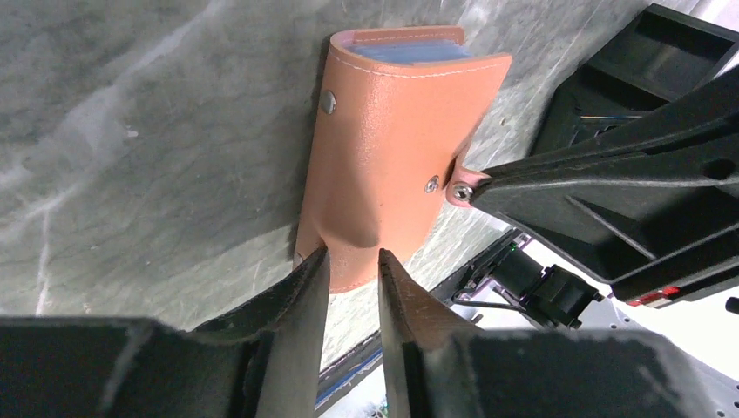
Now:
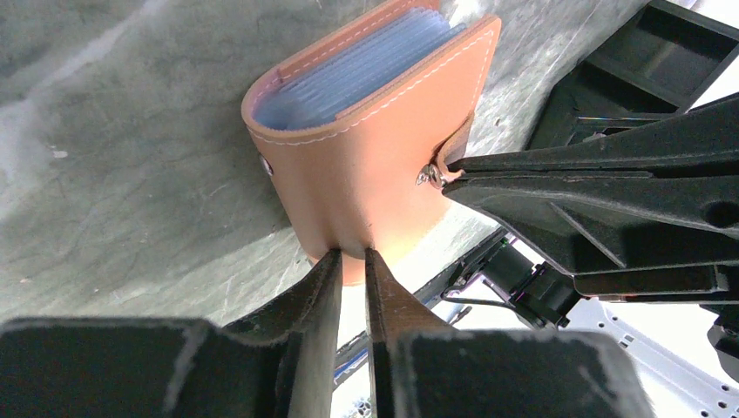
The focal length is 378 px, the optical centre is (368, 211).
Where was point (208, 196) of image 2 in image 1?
[245, 179]
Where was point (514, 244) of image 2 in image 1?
[524, 248]
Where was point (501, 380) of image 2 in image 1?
on the gripper
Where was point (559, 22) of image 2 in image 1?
[558, 26]
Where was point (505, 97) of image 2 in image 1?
[509, 97]
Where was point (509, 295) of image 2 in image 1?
[519, 298]
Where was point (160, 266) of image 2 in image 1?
[201, 244]
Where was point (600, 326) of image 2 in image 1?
[612, 326]
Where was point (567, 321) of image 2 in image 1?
[579, 323]
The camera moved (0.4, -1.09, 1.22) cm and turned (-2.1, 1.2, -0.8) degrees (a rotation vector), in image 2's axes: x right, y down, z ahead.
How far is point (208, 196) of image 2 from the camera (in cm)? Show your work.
In image 1: (245, 179)
Lens distortion: small
With the camera's turn undone = (245, 179) rotated by (2.1, -1.2, 0.8) degrees = (236, 163)
Disparity in y = 163 - 196 = -33 px
Pixels from centre = 163 - 211 = -48 px
Depth = (focal length * move down - pixels from centre * move ahead) / disparity = (378 * (-1.09) - (-48) * 1.22) / (-33) = (-412.02 - (-58.56)) / (-33) = -353.46 / (-33) = 10.7 cm
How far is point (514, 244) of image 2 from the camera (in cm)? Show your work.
In image 1: (524, 248)
Lens distortion: small
With the camera's turn undone = (524, 248) rotated by (2.1, -1.2, 0.8) degrees = (514, 236)
Disparity in y = 236 - 244 = -8 px, too small to triangulate
Estimated depth ~ 56.4 cm
